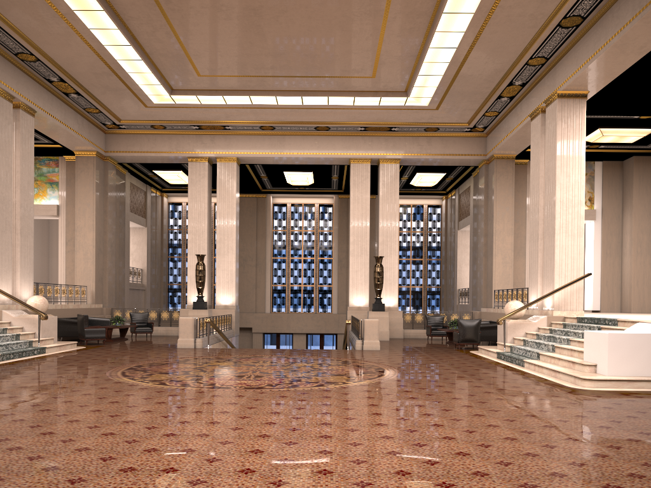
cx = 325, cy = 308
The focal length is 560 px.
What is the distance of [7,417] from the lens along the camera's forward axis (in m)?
5.89

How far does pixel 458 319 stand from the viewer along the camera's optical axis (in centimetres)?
1505

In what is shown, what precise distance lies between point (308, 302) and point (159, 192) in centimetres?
871

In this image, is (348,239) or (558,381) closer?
(558,381)

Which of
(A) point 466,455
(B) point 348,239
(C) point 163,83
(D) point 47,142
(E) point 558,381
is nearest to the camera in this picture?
(A) point 466,455

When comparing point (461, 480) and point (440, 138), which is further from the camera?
point (440, 138)

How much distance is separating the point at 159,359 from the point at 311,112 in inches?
395

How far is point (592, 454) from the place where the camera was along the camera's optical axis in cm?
467

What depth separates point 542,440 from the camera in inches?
201

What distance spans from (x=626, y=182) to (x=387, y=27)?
11691 millimetres

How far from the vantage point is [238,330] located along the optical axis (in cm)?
2043

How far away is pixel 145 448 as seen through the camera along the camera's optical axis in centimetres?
470

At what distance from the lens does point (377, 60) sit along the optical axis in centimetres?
1429

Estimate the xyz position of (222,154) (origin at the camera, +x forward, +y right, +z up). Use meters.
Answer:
(19.76, -3.64, 5.44)

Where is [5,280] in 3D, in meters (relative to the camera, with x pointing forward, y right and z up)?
(13.95, -7.97, 0.69)

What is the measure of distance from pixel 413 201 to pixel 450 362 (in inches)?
659

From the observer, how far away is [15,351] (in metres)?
11.8

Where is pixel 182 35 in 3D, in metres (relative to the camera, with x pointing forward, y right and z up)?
(13.09, -3.35, 6.37)

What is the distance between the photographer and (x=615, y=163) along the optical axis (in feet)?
65.1

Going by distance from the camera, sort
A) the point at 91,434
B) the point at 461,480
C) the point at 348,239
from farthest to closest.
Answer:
the point at 348,239, the point at 91,434, the point at 461,480

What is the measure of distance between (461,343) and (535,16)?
25.8 ft

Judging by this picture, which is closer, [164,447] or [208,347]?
[164,447]

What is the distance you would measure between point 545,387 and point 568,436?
127 inches
